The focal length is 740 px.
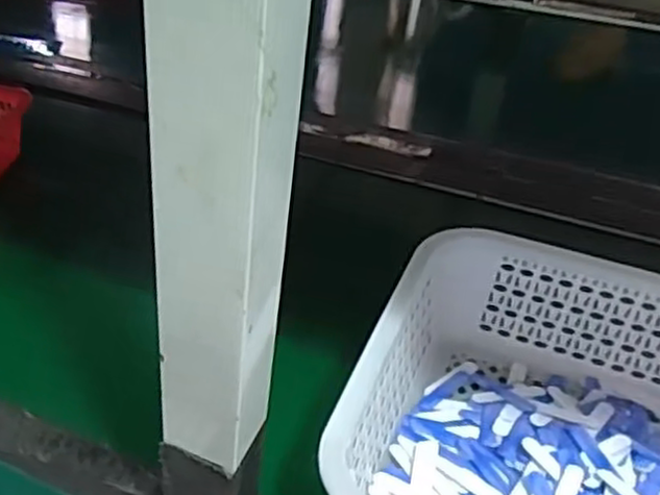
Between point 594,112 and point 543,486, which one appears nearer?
point 543,486

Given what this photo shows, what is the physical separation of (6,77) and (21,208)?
54.8 centimetres

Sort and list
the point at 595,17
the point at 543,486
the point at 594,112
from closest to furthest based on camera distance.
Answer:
1. the point at 543,486
2. the point at 595,17
3. the point at 594,112

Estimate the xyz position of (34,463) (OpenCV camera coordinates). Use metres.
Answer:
(-0.188, 0.138, 0.436)

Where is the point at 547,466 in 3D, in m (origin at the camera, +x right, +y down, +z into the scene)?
(0.128, 0.134, 0.469)

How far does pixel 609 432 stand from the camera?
511 mm

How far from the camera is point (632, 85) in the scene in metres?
2.295

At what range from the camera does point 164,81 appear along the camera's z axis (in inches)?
9.47

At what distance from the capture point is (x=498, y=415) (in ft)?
1.694

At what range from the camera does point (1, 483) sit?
1.379 ft

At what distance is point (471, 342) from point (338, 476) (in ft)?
0.715

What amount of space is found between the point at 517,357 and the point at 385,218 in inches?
8.37

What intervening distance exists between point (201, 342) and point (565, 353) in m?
0.342

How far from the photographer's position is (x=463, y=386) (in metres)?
0.543

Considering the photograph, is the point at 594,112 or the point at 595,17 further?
the point at 594,112

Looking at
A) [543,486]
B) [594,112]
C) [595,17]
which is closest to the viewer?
[543,486]

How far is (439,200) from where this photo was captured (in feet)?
2.427

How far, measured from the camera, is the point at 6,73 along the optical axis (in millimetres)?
1105

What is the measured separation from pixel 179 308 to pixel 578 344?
35.3 cm

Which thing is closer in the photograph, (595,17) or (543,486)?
(543,486)

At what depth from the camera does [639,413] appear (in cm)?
53.9

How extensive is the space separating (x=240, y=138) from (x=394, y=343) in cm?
25.8

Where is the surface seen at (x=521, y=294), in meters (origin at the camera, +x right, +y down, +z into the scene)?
(0.131, 0.036, 0.560)
